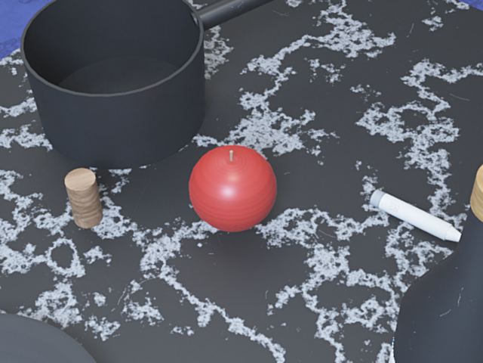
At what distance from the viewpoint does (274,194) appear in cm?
75.7

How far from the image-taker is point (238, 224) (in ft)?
2.45

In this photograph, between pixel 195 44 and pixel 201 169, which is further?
pixel 195 44

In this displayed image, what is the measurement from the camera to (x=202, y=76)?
0.84 m

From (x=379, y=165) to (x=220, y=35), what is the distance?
25.2cm

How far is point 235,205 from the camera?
735mm

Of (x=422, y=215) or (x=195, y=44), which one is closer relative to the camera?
(x=422, y=215)

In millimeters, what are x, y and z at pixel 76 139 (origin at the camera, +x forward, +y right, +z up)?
(815, -152, 39)

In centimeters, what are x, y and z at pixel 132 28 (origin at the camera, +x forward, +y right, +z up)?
(91.5, -11.3, 15.8)

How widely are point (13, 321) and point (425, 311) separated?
35.7cm

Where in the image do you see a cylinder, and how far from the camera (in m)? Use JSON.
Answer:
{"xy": [84, 197], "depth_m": 0.759}

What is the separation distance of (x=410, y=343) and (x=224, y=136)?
415 millimetres

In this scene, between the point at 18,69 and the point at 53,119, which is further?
the point at 18,69

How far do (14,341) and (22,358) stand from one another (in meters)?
0.01

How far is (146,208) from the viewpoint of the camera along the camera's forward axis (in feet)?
2.63

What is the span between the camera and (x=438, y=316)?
46.7 cm

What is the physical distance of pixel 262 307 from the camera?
2.387ft

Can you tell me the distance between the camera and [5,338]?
0.69m
